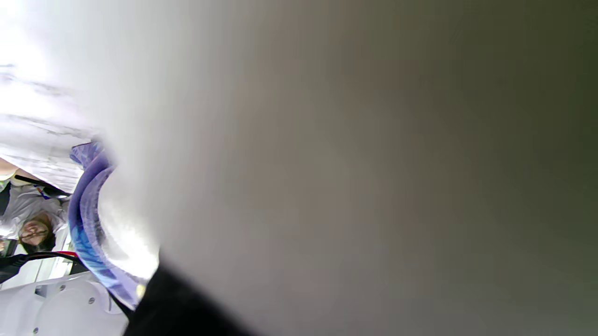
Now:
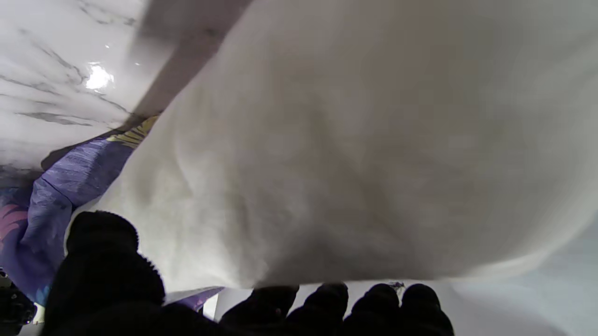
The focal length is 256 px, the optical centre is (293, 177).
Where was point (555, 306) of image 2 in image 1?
out of view
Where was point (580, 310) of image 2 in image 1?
out of view
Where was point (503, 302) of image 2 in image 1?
out of view
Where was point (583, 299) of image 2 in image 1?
out of view
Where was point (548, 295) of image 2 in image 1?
out of view
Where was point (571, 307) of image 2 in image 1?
out of view
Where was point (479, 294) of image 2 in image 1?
out of view
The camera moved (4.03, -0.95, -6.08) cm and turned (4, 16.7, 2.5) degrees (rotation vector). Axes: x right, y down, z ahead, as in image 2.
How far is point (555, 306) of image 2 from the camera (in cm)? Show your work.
Match in image 1: out of view, so can't triangulate
Estimated depth: about 47.4 cm
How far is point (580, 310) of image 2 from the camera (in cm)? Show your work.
Match in image 1: out of view, so can't triangulate
Estimated depth: about 45.2 cm
